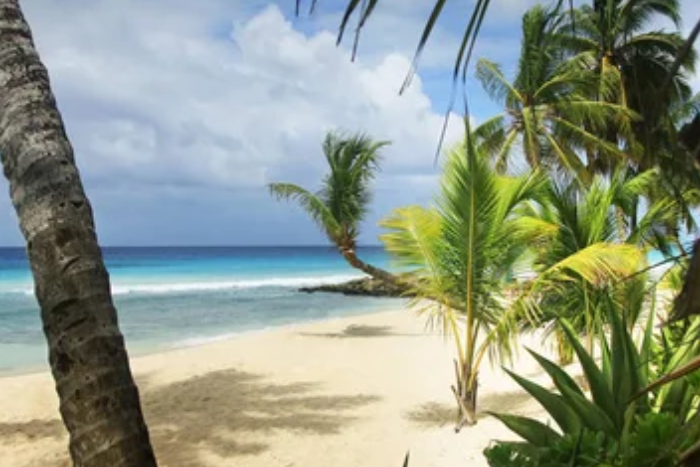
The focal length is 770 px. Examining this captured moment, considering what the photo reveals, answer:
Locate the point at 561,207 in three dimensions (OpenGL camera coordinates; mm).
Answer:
(2792, 340, -10353)

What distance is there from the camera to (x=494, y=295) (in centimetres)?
884

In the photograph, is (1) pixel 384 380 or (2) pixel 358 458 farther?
(1) pixel 384 380

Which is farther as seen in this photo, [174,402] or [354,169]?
[354,169]

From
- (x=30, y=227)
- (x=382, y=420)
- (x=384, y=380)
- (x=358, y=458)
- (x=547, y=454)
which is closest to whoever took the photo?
(x=547, y=454)

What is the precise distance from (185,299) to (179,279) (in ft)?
56.5

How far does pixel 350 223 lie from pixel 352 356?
4404 mm

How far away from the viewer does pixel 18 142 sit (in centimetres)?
344

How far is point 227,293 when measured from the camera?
38.4 m

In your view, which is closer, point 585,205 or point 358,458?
point 358,458

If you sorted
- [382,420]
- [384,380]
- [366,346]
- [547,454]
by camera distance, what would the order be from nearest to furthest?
[547,454], [382,420], [384,380], [366,346]

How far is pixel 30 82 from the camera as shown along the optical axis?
3574 millimetres

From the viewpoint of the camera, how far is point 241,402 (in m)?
10.9

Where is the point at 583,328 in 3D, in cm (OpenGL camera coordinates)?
(296, -121, -995)

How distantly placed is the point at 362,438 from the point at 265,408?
2.24 m

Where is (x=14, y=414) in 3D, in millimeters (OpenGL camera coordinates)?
(-4522, -2442, -10267)

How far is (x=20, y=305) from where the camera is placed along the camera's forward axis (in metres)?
30.1

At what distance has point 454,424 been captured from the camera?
9.11 metres

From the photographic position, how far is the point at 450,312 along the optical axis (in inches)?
352

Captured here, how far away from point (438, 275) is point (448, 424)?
5.96ft

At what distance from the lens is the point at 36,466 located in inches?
307

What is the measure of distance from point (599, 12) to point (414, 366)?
50.1 feet

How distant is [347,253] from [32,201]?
47.1ft
